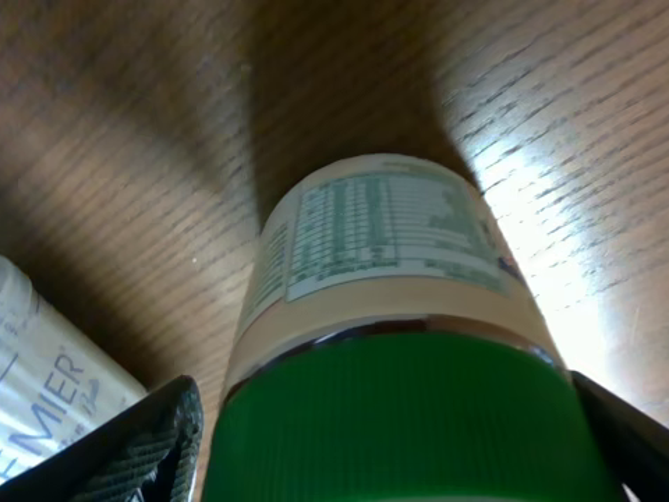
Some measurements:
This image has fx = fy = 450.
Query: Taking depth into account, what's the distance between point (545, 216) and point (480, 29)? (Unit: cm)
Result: 5.6
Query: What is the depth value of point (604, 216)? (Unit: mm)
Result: 124
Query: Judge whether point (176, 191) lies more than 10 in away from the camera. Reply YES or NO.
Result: NO
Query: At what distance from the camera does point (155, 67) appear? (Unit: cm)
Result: 10.4
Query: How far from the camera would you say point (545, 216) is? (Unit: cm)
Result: 12.4
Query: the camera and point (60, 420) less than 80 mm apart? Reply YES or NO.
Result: NO
